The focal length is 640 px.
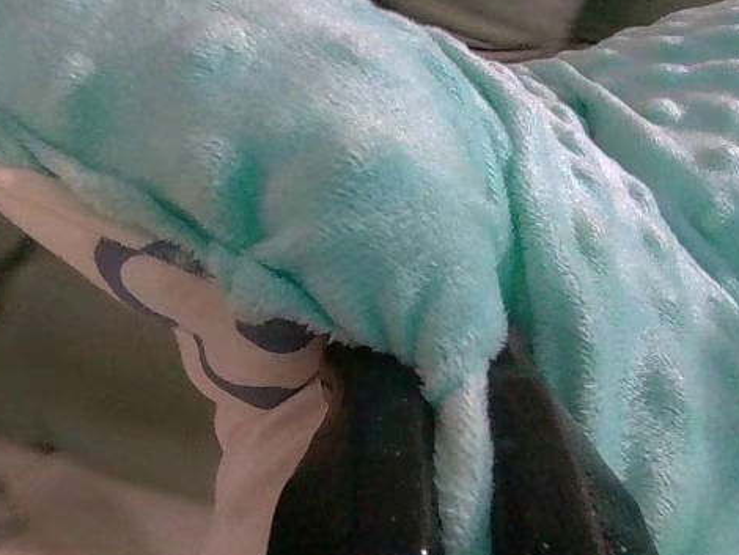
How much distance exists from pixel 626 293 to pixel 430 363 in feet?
0.162

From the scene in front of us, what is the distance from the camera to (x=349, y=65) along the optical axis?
0.089m

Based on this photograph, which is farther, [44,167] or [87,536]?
[87,536]

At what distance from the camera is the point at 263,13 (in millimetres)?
97

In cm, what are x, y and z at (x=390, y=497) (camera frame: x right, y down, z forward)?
(0.2, 2.1, 6.0)

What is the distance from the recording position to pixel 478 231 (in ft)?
0.270

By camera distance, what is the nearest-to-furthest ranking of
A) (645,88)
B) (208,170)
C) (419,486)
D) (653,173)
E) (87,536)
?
(419,486) < (208,170) < (653,173) < (645,88) < (87,536)

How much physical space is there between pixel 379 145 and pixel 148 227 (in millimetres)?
35

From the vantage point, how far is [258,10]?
0.097 metres

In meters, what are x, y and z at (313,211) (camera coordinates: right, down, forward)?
(-0.007, -0.008, 0.077)

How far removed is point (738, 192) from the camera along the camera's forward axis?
0.456 feet

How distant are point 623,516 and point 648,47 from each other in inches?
6.81

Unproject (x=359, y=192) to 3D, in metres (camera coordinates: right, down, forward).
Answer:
(-0.001, -0.010, 0.076)

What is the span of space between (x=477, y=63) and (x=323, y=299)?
54 mm

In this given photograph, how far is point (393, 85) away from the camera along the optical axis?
8.8 centimetres

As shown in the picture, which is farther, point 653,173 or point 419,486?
point 653,173

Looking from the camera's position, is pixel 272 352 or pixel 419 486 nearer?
pixel 419 486

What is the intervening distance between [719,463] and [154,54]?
10.6 centimetres

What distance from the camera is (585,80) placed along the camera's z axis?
0.550 feet

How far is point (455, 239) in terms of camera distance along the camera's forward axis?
0.250ft

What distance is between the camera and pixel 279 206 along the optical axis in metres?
0.082

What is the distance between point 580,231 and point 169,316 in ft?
0.228

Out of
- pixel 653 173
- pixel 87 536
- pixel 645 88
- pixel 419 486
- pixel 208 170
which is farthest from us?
pixel 87 536
